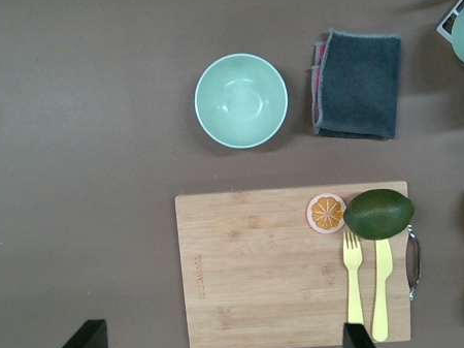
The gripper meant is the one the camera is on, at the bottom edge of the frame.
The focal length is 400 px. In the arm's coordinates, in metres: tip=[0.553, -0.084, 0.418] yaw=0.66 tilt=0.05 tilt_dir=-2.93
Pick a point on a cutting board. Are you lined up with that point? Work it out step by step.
Cutting board: pixel (263, 267)
Spot straight below the gripper: (259, 202)
Offset right in the image ≈ 0.005 m
Offset up in the image ≈ -0.096 m
Image right, in the arm's axes = (cos(yaw), sin(yaw)) = (cos(0.66), sin(0.66)) = (0.790, 0.613)
Image up, in the arm's axes = (-sin(yaw), cos(yaw)) = (-0.613, 0.790)
Move = offset right * image right + offset up * image up = 0.005 * (0.790, 0.613) + (-0.096) * (-0.613, 0.790) = (0.063, -0.073) m
New position = tip + move = (0.553, -0.084) + (0.063, -0.073) = (0.616, -0.157) m
Distance to move = sqrt(0.063^2 + (-0.073)^2) = 0.096 m
Lined up (within 0.02 m)? 0.096 >= 0.02, so no
